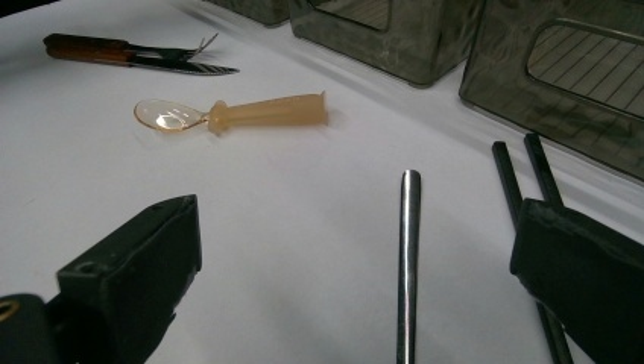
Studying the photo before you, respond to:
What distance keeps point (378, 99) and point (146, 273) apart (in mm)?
194

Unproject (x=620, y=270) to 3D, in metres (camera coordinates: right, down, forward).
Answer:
(0.055, 0.016, 0.060)

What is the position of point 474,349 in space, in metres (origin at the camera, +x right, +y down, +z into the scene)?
(0.056, 0.062, 0.121)

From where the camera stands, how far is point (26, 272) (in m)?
0.164

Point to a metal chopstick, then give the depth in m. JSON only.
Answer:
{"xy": [409, 257], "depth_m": 0.148}

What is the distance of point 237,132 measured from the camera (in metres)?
0.219

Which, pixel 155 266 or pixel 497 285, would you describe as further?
pixel 497 285

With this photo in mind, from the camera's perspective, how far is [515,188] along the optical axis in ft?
0.537

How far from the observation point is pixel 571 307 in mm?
69

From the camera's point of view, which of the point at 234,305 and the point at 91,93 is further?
the point at 91,93

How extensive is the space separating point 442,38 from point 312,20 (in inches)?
4.47

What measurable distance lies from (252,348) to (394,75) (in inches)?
7.90

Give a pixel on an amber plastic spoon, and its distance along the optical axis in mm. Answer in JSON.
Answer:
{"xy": [251, 114], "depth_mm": 214}

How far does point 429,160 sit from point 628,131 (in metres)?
0.090

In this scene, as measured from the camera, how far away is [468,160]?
0.600 feet

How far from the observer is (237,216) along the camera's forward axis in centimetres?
17.3

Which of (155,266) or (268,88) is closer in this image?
(155,266)

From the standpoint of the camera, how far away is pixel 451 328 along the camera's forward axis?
12.6cm

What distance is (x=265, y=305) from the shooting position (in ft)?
0.459
